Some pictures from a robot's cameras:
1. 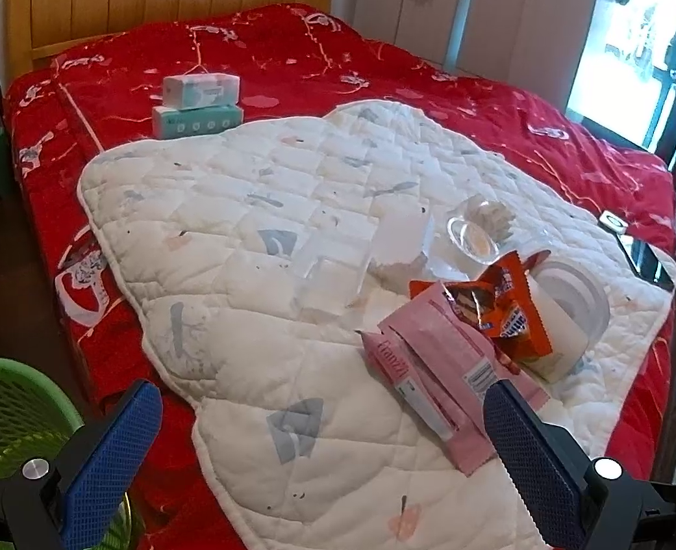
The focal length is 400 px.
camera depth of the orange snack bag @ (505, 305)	11.1 inches
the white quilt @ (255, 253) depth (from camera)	14.5 inches
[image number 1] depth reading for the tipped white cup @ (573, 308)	12.1 inches
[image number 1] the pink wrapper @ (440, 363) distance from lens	10.3 inches
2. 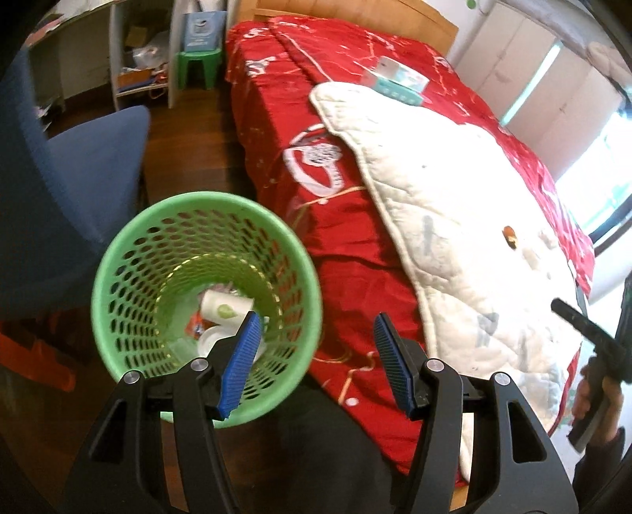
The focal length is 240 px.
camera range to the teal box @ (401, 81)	18.8 inches
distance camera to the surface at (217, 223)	12.5 inches
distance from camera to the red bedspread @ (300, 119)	16.8 inches
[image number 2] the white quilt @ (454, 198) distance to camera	11.3 inches
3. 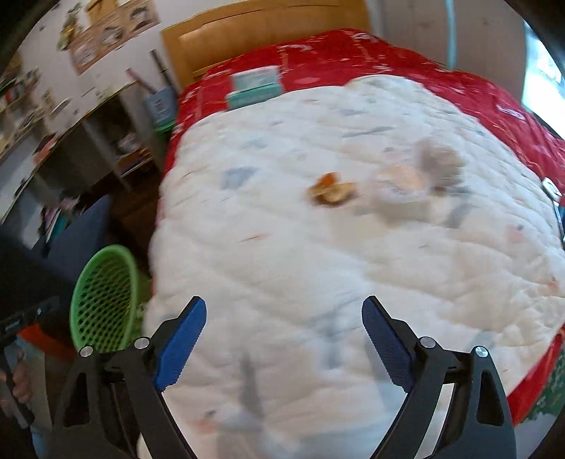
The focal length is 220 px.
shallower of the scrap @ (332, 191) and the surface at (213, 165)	The scrap @ (332, 191)
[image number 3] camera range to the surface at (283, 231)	8.0 inches
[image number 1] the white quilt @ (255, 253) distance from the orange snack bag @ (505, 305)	8.8 inches
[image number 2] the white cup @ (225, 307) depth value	14.6 inches
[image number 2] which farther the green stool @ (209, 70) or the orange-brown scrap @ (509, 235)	The green stool
